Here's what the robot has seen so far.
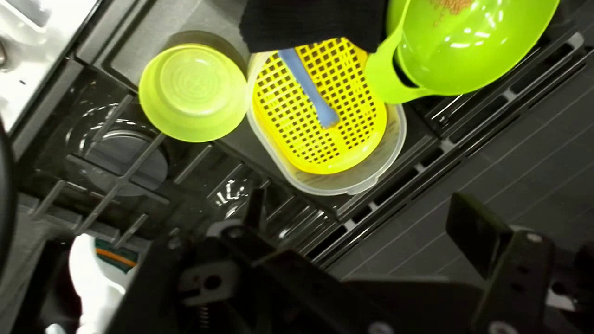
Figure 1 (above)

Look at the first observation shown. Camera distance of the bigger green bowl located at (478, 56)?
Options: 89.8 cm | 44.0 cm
44.0 cm
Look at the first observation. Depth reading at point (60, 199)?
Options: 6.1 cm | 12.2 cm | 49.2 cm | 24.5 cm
49.2 cm
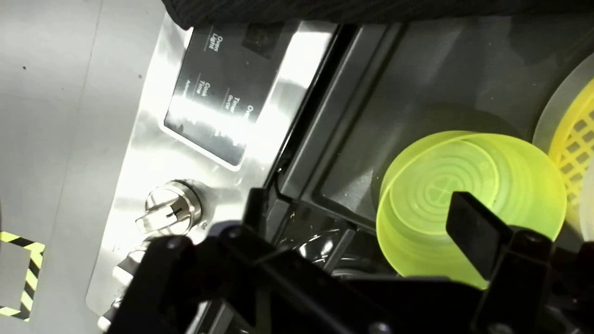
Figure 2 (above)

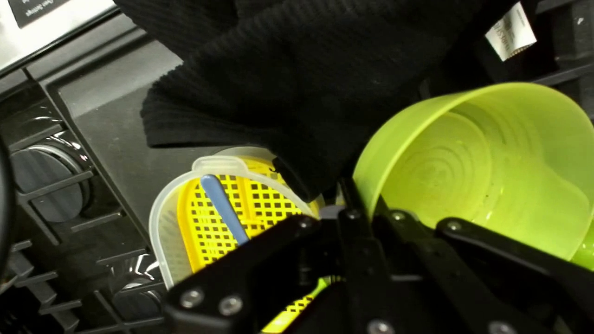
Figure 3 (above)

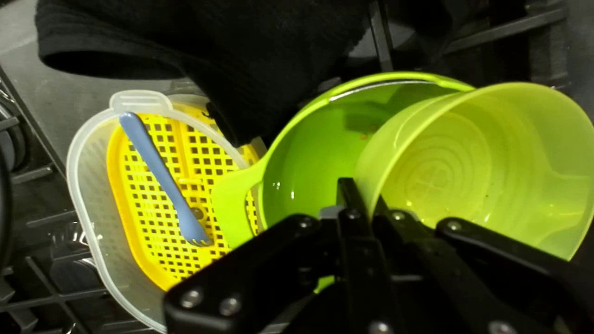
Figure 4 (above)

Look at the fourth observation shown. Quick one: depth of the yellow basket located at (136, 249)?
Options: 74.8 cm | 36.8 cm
36.8 cm
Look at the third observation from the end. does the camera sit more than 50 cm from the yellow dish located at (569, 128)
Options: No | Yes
No
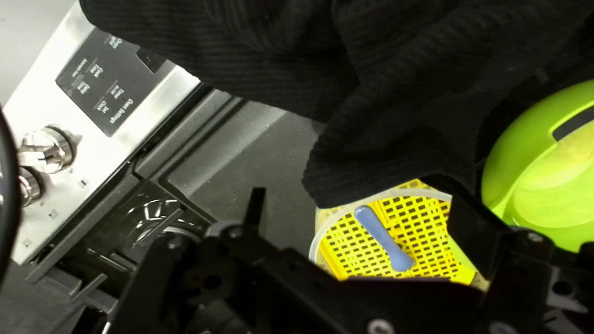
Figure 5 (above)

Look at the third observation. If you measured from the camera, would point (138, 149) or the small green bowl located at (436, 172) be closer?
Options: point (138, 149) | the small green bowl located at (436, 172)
the small green bowl located at (436, 172)
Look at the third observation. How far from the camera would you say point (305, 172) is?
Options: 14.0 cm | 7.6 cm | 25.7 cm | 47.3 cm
25.7 cm
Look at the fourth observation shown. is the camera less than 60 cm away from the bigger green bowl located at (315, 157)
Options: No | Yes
Yes
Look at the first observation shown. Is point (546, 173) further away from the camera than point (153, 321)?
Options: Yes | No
Yes
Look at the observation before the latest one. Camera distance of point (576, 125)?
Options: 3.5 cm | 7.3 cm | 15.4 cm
15.4 cm
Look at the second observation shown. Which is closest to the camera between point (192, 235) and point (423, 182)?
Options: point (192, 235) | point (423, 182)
point (423, 182)
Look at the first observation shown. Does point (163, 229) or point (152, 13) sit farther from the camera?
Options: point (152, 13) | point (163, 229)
point (163, 229)
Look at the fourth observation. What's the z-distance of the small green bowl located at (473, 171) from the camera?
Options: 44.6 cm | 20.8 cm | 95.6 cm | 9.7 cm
20.8 cm
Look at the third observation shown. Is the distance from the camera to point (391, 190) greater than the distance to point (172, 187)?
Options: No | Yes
No
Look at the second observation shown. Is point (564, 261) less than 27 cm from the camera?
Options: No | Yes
Yes
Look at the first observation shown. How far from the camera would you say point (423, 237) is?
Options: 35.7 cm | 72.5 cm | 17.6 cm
72.5 cm
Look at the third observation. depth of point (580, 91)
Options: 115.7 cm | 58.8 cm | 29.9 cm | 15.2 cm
29.9 cm
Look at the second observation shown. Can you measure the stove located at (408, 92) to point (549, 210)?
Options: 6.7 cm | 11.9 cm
11.9 cm
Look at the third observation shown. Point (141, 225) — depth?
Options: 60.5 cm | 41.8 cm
41.8 cm
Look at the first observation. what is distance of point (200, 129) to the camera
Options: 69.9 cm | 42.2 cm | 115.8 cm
42.2 cm
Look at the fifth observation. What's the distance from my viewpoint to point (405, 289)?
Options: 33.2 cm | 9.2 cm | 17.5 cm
9.2 cm
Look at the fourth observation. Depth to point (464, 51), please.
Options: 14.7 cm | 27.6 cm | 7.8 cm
27.6 cm
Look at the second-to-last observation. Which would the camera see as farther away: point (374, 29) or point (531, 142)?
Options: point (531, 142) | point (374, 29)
point (374, 29)
